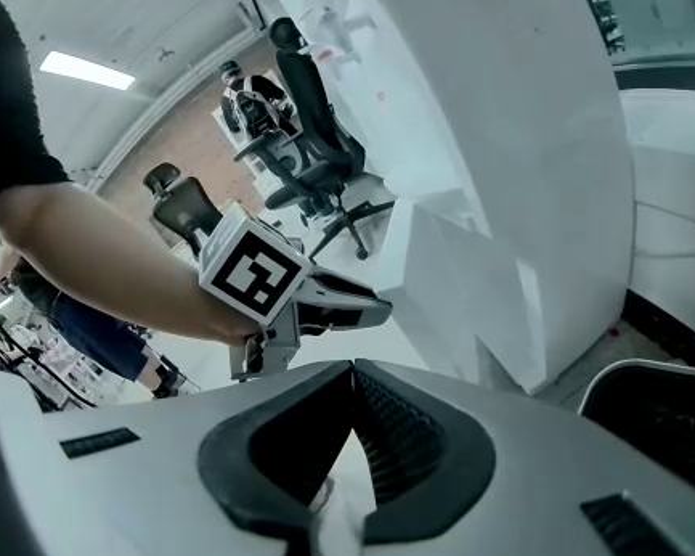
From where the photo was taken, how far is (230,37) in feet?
7.149

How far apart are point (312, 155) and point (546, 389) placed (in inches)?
50.22

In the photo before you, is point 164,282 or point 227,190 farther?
point 227,190

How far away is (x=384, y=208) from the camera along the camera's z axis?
1.416m

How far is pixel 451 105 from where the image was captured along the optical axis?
0.154m

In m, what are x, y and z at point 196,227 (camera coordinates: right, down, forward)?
(-1.212, -0.379, 1.750)

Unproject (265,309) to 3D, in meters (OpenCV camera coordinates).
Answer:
(-0.066, 0.026, 0.193)

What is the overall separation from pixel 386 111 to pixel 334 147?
85.7cm

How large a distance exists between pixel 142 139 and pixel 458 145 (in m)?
4.796

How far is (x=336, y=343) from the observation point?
2.919ft

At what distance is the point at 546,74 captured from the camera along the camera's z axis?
14.2cm

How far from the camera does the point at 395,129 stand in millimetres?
331

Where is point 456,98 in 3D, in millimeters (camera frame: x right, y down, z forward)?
(87, -140, 152)

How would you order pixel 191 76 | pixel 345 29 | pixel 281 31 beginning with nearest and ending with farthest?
pixel 345 29 → pixel 281 31 → pixel 191 76

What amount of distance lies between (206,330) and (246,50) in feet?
13.633

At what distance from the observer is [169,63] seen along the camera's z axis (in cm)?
204.4

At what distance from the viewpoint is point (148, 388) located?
95.7cm

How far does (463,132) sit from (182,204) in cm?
203.9

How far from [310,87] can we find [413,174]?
0.989 meters

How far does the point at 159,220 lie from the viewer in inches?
65.28

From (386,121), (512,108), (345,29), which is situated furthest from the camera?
(386,121)

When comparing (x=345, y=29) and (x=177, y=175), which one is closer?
(x=345, y=29)

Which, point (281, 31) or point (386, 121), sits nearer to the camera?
point (386, 121)
